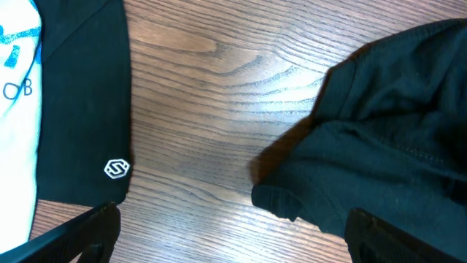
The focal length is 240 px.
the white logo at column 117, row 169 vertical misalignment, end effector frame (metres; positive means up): -0.046
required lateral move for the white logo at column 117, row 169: left
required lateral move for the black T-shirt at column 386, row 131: right
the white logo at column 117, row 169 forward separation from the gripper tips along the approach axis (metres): 0.096
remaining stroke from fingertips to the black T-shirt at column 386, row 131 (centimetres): 10.2
